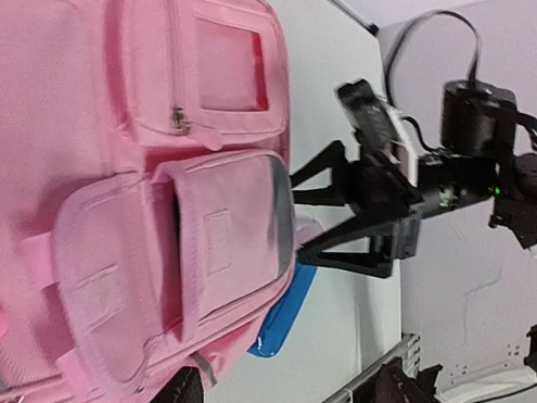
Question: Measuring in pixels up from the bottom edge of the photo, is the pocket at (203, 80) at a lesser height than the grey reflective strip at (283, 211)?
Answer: no

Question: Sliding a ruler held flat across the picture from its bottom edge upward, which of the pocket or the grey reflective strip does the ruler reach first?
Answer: the grey reflective strip

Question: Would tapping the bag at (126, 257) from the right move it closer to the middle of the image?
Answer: no

